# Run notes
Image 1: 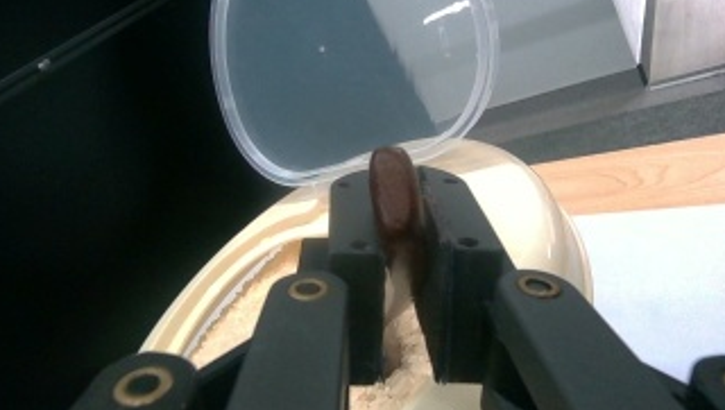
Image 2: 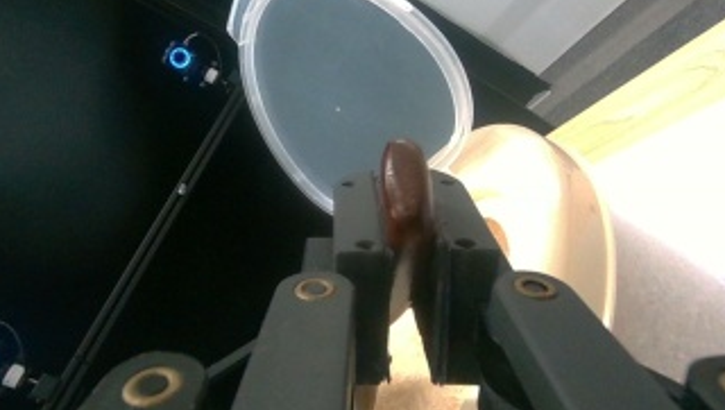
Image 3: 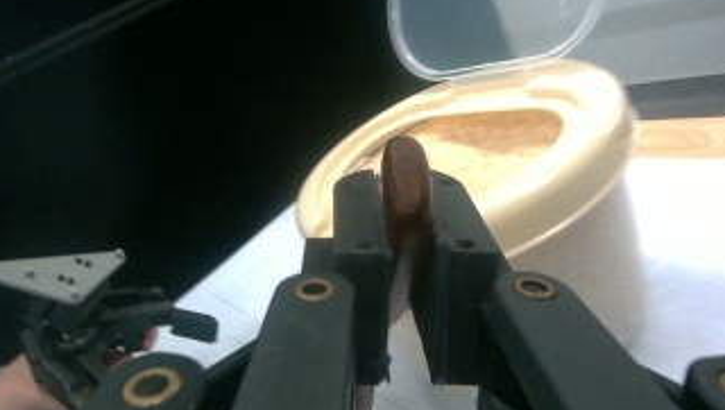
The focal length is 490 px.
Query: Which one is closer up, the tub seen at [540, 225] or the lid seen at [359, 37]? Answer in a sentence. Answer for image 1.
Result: The tub is closer to the camera.
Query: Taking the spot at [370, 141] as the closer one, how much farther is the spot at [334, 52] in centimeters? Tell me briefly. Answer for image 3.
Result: Just about 112.8 cm.
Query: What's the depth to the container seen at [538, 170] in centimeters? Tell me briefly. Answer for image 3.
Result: Roughly 22.3 cm from the viewpoint.
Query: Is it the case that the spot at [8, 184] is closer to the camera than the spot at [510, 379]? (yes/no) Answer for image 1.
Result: No
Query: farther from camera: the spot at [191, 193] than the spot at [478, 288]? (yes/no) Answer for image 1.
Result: Yes
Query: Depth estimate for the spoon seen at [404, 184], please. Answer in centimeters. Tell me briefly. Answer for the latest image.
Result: Estimated at 9.1 cm.
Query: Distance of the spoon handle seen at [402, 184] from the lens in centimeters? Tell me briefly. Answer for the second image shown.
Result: Looks like 9.1 cm.
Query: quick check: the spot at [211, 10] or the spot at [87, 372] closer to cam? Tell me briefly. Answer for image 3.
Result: Going with the spot at [87, 372].
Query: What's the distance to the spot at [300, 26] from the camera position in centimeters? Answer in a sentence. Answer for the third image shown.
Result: I'd say 140.4 cm.
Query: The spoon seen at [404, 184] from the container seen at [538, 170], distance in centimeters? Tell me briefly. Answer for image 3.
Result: Around 15.0 cm, point to point.
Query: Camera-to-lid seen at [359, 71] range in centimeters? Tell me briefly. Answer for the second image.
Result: Close to 23.2 cm.
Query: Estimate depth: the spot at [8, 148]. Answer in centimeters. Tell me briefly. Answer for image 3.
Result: Depth: 98.9 cm.
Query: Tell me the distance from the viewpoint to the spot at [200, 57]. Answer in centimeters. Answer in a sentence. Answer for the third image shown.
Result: Its depth is about 123.0 cm.
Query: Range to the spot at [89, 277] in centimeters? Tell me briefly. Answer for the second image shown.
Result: About 109.6 cm from the camera.
